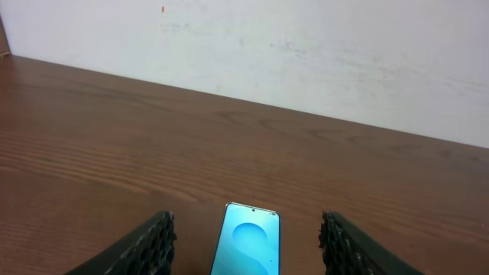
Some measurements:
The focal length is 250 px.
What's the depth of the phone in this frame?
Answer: Approximately 25.2 cm.
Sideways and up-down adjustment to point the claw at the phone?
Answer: 0.1 cm right; 14.7 cm down.
